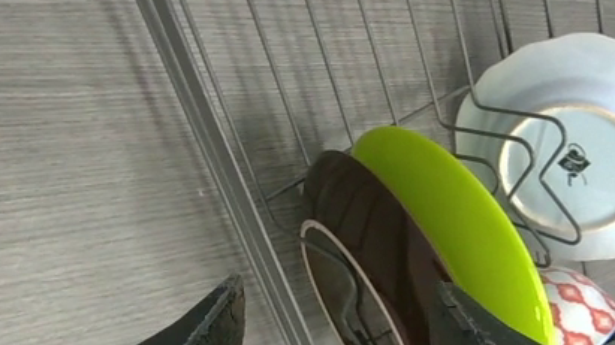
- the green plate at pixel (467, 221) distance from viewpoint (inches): 9
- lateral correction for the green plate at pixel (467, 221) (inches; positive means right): 2
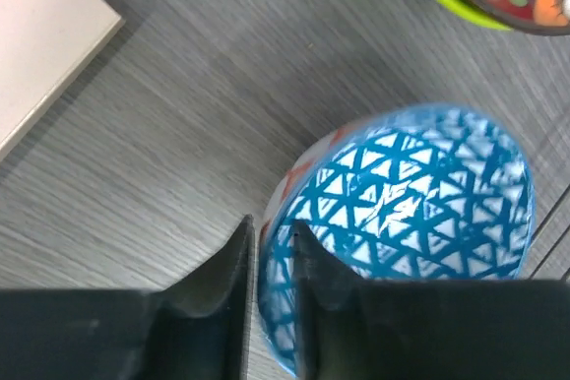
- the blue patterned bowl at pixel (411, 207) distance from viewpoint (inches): 7
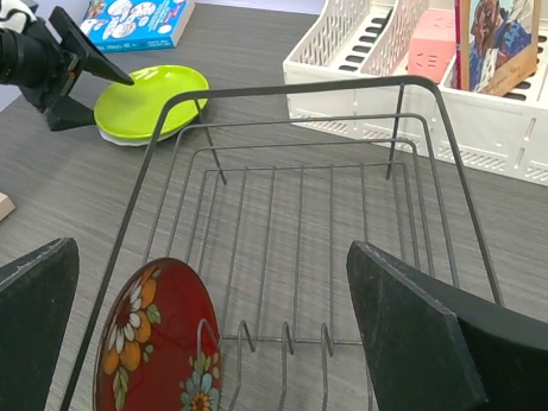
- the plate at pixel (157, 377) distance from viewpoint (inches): 12
